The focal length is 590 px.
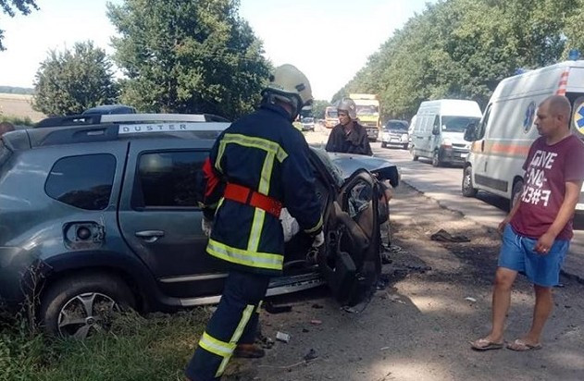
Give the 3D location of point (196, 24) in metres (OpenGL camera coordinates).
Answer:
(-5.19, 9.04, -31.91)

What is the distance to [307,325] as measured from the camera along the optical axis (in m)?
4.74

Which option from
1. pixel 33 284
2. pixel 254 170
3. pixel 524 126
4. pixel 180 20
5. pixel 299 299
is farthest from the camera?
pixel 180 20

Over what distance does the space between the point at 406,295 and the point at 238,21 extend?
33.8 m

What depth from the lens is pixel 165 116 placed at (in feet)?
17.7

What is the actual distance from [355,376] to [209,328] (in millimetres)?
1152

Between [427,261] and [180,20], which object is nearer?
[427,261]

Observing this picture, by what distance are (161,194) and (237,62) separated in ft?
96.7

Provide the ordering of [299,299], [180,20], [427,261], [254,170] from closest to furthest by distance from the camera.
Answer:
[254,170] < [299,299] < [427,261] < [180,20]

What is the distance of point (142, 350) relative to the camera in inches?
151

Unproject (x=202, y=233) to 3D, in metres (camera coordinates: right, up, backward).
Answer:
(-0.68, -0.33, -4.47)

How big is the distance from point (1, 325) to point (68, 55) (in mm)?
35293

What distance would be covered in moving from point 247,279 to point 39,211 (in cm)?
174

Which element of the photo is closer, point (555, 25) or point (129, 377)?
point (129, 377)

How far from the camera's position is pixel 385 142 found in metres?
35.3

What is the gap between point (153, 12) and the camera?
31234 millimetres

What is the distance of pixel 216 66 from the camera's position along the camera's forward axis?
1271 inches

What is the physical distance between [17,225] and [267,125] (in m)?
1.99

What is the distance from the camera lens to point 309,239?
12.9 feet

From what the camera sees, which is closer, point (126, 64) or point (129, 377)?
point (129, 377)

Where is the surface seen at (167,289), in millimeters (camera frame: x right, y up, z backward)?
(-945, -752, -4434)

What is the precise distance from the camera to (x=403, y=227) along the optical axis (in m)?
8.97

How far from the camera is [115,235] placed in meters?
4.19
